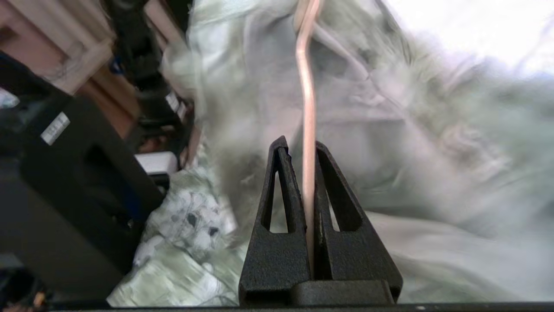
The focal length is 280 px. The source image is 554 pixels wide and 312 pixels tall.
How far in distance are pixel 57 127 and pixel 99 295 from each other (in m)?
0.25

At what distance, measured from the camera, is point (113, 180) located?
39.8cm

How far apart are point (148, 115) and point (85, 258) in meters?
0.39

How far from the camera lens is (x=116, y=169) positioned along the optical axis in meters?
0.38

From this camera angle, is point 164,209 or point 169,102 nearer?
point 164,209

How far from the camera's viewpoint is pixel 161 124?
0.66 m

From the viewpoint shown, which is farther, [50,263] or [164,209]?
[164,209]

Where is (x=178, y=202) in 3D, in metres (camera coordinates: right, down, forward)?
(-0.155, 0.071, 0.435)

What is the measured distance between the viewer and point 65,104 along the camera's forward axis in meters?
0.30

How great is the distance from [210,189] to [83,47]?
54.90 inches

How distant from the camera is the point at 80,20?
4.248ft

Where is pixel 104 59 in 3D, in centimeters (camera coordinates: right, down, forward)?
(-83.6, -47.8, 133.1)

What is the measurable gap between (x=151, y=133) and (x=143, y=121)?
0.04 m

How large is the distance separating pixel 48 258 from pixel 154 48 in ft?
1.38

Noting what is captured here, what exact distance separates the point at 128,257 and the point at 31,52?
56.65 inches

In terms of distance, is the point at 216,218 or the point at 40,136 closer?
the point at 40,136

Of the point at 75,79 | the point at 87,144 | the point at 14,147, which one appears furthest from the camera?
the point at 75,79

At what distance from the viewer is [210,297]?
314 millimetres

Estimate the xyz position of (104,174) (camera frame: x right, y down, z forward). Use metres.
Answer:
(-0.244, 0.024, 0.389)

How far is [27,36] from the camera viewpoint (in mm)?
1260

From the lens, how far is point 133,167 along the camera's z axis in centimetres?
41.4

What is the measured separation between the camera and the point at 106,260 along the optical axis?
1.133 feet

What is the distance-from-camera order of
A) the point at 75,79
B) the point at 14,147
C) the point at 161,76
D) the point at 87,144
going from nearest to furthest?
the point at 14,147
the point at 87,144
the point at 161,76
the point at 75,79
